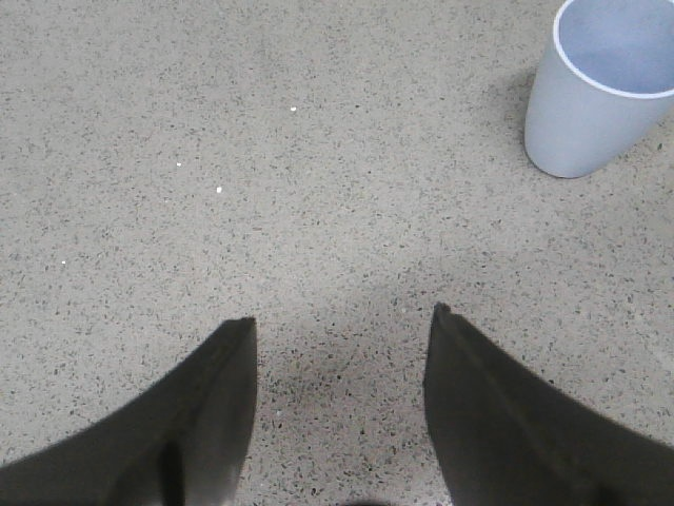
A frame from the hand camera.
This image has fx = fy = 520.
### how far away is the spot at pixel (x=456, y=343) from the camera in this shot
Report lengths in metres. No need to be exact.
0.10

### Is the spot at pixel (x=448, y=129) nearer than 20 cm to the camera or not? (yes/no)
no

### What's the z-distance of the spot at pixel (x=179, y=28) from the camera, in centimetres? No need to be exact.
43

